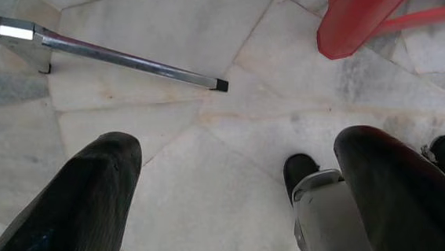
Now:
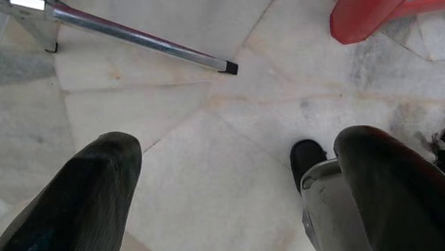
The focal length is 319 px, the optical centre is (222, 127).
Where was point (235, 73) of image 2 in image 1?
[225, 90]
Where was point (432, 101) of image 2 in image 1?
[420, 113]
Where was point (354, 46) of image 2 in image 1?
[341, 61]
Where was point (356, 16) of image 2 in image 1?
[341, 34]
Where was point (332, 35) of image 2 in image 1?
[319, 50]
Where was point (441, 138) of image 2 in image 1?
[430, 150]
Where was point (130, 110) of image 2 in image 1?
[123, 129]
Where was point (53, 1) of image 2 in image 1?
[42, 31]
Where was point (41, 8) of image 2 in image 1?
[30, 38]
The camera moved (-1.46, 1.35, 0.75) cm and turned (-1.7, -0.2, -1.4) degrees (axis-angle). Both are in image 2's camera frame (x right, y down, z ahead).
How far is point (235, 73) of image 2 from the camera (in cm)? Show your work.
Match in image 1: (225, 90)
Lens distortion: small
With the camera's turn undone = (225, 90) rotated by (1.7, 0.2, 1.4) degrees = (227, 80)
Parallax in x = 227 - 235 = -8 px, too small to triangulate
Depth: about 63.9 cm
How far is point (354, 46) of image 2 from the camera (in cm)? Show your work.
Match in image 1: (341, 61)
Lens distortion: small
With the camera's turn undone = (341, 61) rotated by (1.7, 0.2, 1.4) degrees = (345, 54)
Parallax in x = 345 - 354 = -9 px, too small to triangulate
Depth: about 61.2 cm
